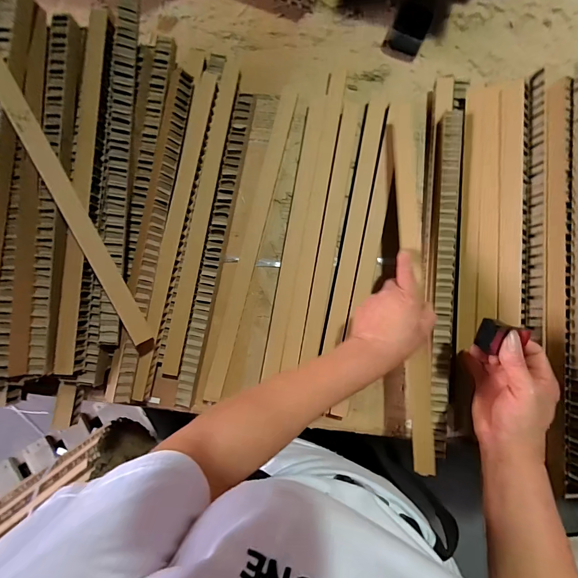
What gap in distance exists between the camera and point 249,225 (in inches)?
21.12

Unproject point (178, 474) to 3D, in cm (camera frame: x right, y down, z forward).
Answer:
(-8.2, 13.8, 25.6)

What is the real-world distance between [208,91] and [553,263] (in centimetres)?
53.4

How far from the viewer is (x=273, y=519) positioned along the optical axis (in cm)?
19.8

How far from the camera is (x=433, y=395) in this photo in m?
0.473

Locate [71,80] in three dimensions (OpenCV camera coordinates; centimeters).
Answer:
(-31.4, -30.1, 49.8)

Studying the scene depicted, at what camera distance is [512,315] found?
439 millimetres

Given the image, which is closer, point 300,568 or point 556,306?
point 300,568

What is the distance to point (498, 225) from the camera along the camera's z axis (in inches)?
18.13

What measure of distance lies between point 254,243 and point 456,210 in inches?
11.67

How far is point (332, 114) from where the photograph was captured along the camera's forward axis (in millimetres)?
535

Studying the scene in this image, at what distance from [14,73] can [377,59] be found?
52.4 centimetres

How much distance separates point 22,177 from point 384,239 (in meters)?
0.512

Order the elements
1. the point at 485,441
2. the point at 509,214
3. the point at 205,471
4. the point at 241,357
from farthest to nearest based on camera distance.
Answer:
1. the point at 241,357
2. the point at 509,214
3. the point at 485,441
4. the point at 205,471

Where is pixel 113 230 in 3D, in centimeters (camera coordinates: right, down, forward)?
(-23.7, -7.9, 46.4)

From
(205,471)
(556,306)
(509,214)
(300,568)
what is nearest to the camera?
(300,568)

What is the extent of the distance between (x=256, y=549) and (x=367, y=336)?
0.254m

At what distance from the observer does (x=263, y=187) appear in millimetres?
543

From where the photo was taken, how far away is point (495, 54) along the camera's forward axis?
55.5 centimetres

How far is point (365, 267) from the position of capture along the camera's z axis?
1.694 feet

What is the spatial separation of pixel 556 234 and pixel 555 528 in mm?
310

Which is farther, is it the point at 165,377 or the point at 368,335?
the point at 165,377

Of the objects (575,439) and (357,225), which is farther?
(357,225)
